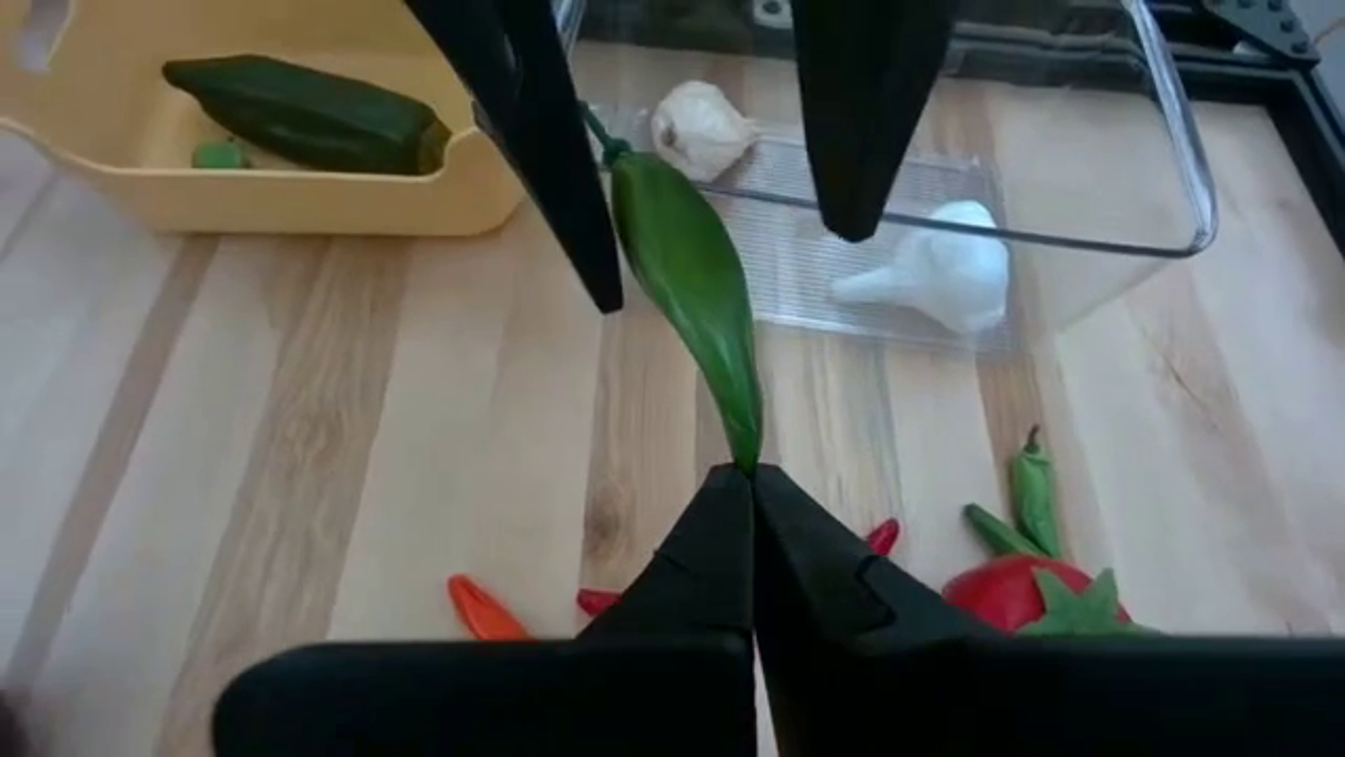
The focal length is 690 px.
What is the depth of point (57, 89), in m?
0.28
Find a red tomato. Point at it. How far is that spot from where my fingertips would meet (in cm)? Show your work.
Where the fingertips would meet: pixel (746, 499), depth ~ 10.9 cm
Red tomato: pixel (997, 591), depth ~ 21.8 cm
Ahead = object depth - fingertip depth = 21.8 - 10.9 = 10.9 cm
Right of the fingertips ~ 9.1 cm
Down from the fingertips ~ 4.9 cm
Distance = sqrt(ahead**2 + right**2 + down**2) = sqrt(10.9**2 + 9.1**2 + 4.9**2) = 15.0 cm
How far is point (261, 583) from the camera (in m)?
0.25
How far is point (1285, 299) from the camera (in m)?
0.36
